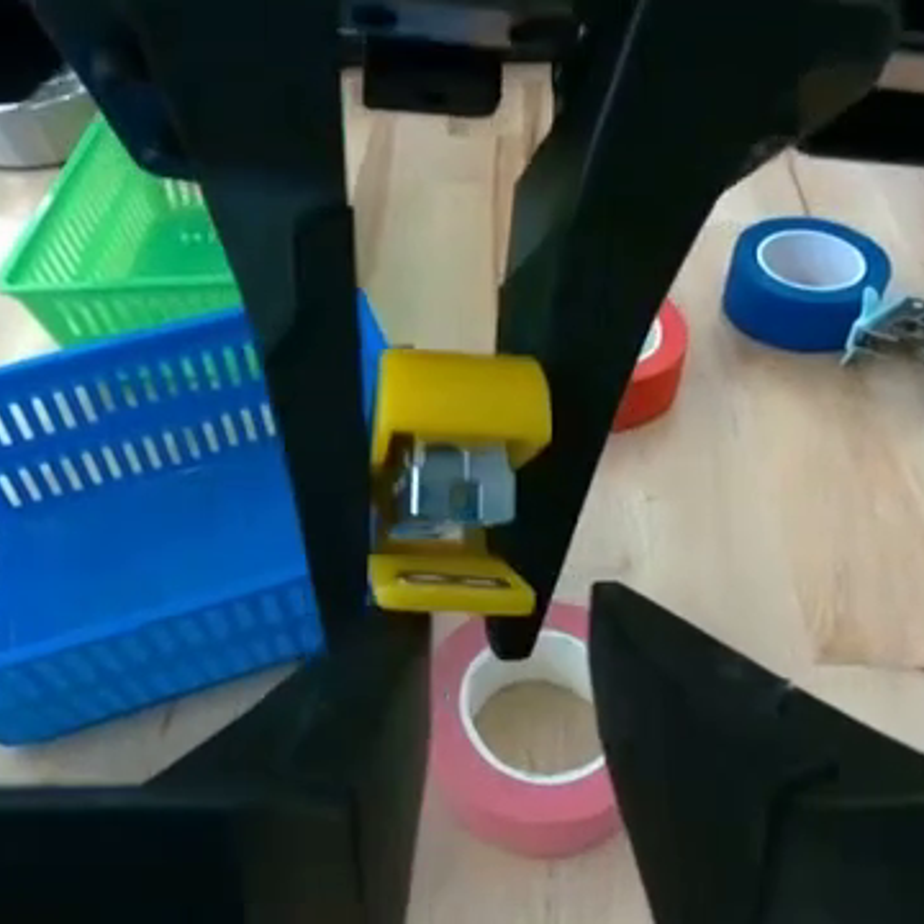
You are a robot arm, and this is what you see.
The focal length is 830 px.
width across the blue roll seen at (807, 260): 5.1 centimeters
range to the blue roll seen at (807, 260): 34.9 centimeters
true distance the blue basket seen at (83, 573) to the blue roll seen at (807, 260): 30.9 centimeters
